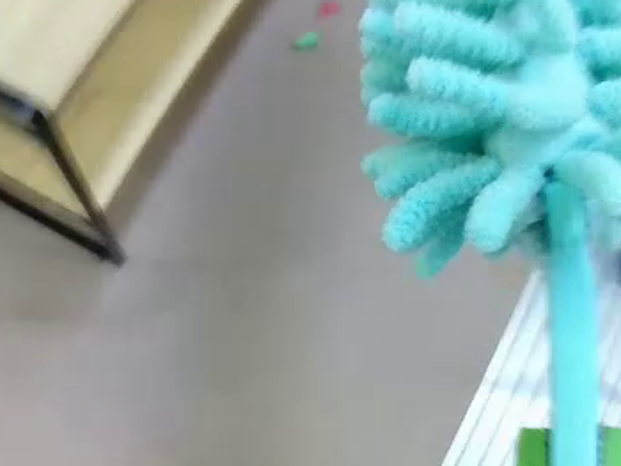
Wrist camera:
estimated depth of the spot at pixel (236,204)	70.7 centimeters.
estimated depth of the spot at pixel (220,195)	69.9 centimeters.
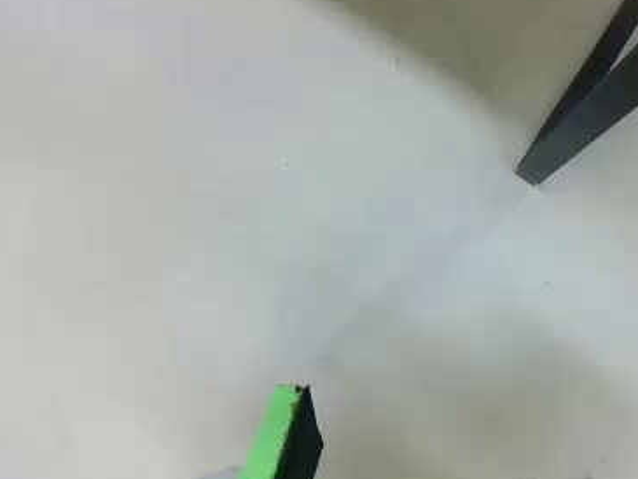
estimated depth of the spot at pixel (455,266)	25.1 centimeters.
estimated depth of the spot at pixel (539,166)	22.6 centimeters.
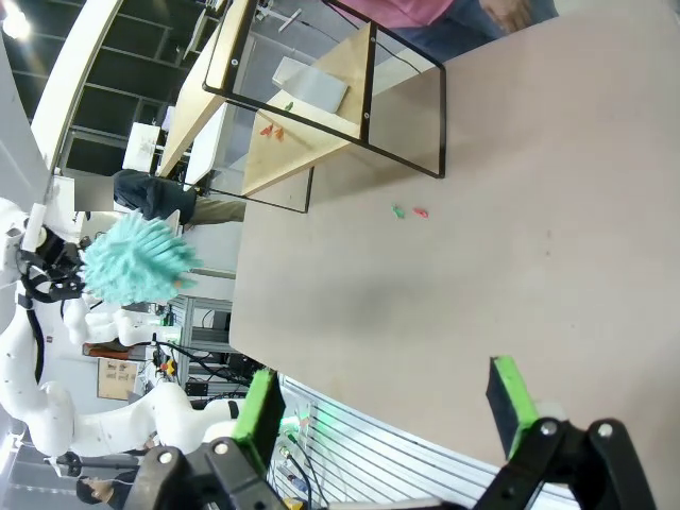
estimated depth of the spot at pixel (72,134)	412.5 centimeters.
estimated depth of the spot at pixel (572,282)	36.6 centimeters.
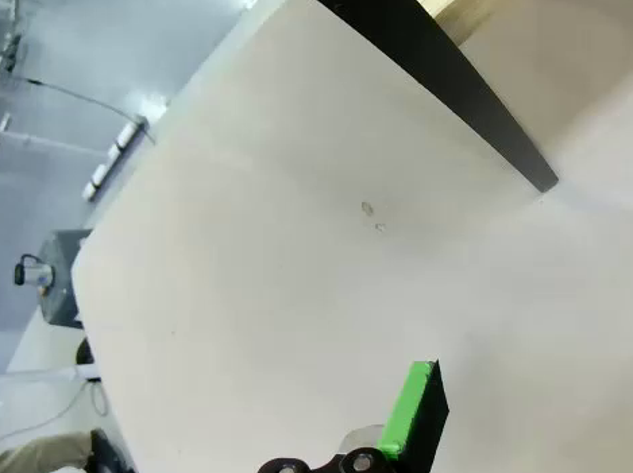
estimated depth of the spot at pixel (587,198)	21.5 centimeters.
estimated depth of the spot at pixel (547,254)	21.7 centimeters.
